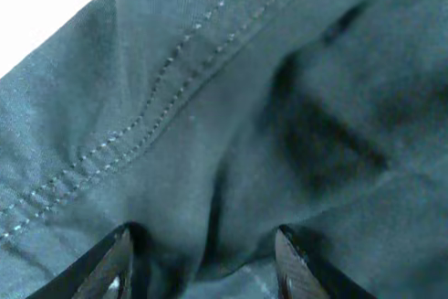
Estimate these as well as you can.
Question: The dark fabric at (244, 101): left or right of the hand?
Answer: Should be right.

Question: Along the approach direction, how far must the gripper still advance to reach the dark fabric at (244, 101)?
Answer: Approx. 17 millimeters.

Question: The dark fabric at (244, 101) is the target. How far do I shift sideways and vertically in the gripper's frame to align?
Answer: The gripper should go 13 millimeters right and 41 millimeters up.

